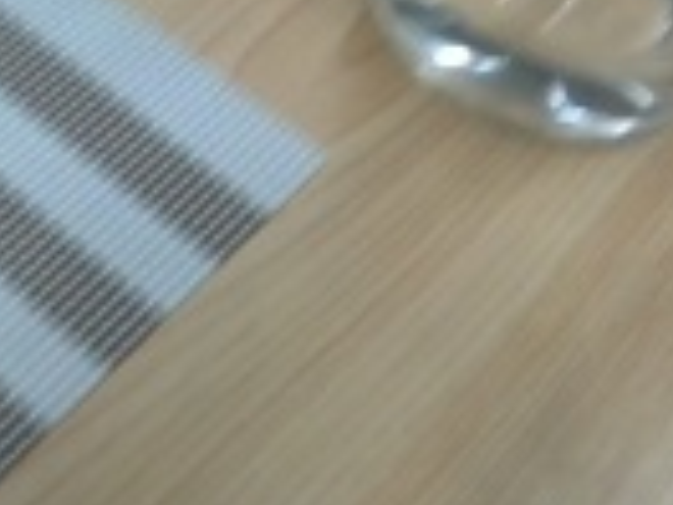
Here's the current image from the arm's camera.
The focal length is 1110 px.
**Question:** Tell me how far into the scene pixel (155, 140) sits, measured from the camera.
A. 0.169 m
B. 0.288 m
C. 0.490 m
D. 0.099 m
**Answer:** A

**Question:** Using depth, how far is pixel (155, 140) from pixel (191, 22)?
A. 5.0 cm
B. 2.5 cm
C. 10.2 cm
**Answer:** B

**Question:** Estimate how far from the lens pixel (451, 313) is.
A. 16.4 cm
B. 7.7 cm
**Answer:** A

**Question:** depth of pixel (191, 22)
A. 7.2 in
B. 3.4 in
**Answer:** A

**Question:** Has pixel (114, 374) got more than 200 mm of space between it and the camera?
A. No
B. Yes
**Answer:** A

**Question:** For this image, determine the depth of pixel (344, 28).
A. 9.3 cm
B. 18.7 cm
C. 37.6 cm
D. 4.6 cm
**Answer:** B

